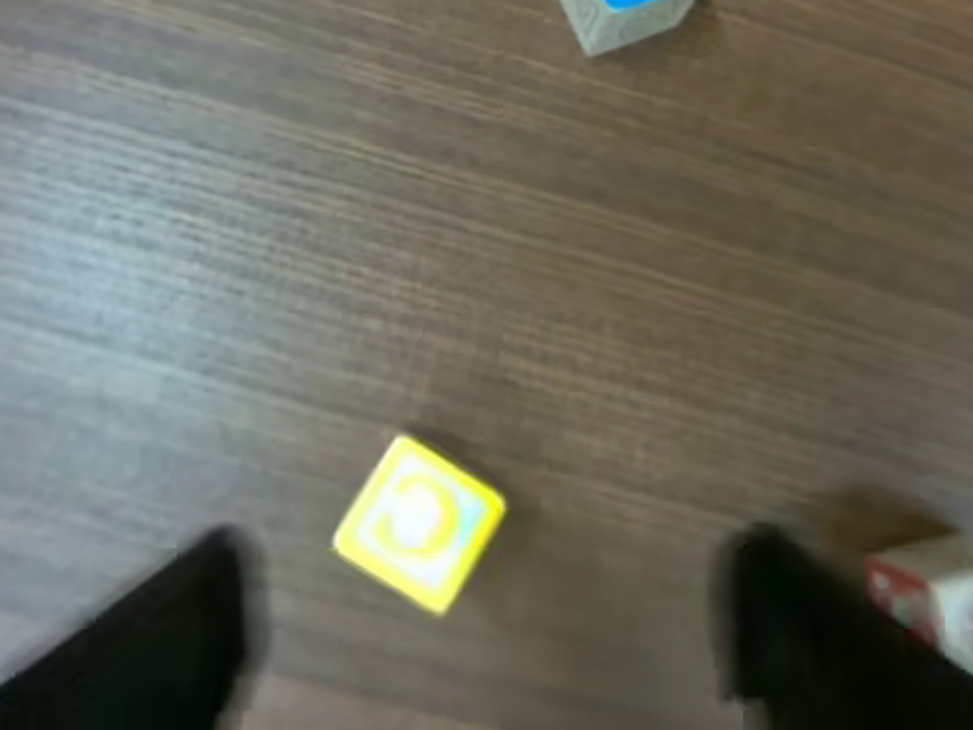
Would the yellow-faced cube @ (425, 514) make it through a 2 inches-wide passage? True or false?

True.

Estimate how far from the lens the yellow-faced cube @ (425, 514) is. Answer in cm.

18.6 centimetres.

